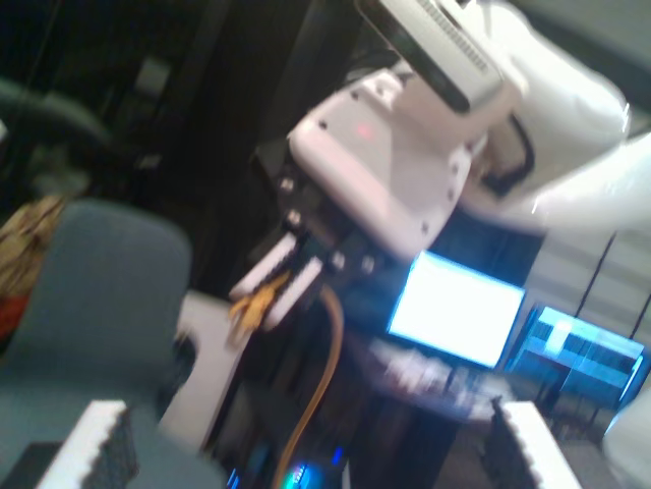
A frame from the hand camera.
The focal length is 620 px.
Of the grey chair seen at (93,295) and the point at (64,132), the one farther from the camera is the point at (64,132).
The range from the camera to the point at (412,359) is 2.26 metres.
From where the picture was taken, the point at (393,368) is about 2.09 metres away.
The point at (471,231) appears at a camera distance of 3.35 metres.
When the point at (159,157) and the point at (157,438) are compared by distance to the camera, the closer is the point at (157,438).
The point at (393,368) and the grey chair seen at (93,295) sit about 1.01 metres from each other.
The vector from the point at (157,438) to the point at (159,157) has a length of 1.75 metres.
